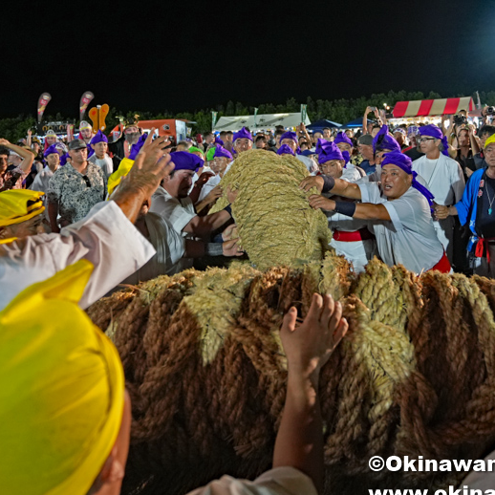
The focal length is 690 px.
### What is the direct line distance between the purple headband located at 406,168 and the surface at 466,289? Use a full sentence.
The Euclidean distance from the purple headband located at 406,168 to the surface at 466,289 measures 1.53 meters.

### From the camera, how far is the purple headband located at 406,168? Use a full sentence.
The camera sees the purple headband located at 406,168 at a depth of 3.25 meters.

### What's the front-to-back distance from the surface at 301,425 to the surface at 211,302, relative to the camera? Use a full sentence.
Behind the surface at 301,425, at a greater camera distance, sits the surface at 211,302, by 0.24 meters.

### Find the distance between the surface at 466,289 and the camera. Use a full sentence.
Measured from the camera, the surface at 466,289 is 1.81 meters away.

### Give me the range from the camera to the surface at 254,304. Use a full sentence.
The camera is separated from the surface at 254,304 by 1.79 meters.

